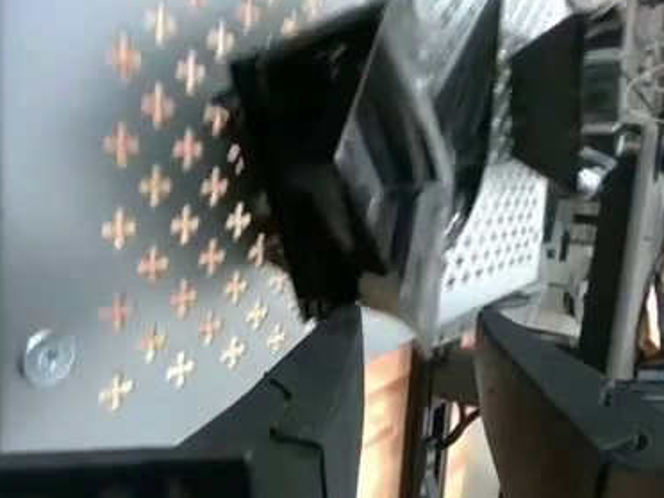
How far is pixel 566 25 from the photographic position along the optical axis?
0.790ft

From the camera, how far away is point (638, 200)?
2.606 feet

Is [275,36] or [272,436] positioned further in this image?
[275,36]

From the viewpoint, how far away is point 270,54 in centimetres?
12.9

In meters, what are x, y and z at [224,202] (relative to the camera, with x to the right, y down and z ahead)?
(-0.024, -0.011, 0.133)

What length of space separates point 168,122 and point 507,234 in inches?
8.74

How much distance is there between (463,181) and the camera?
0.22 m

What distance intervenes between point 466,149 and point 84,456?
192 mm

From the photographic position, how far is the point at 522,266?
326 millimetres

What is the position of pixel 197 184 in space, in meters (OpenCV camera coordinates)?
(-0.029, -0.014, 0.126)

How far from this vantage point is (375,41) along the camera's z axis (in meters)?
0.13

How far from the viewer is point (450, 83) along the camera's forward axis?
0.641ft

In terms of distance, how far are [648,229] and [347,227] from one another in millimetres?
843

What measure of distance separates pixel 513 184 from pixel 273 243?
0.608ft

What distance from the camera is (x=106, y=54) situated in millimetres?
104

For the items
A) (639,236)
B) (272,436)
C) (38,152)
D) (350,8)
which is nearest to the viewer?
(272,436)

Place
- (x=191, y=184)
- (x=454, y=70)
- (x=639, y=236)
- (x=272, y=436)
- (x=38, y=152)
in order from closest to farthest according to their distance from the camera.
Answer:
(x=272, y=436) → (x=38, y=152) → (x=191, y=184) → (x=454, y=70) → (x=639, y=236)

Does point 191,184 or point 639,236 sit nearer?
point 191,184

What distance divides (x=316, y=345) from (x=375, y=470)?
1.627 ft

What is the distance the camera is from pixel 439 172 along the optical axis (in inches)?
6.27

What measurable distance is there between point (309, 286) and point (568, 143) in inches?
6.69

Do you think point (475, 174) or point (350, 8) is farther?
point (475, 174)

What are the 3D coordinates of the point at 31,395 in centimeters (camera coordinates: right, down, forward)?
(-5.1, 2.5, 10.2)
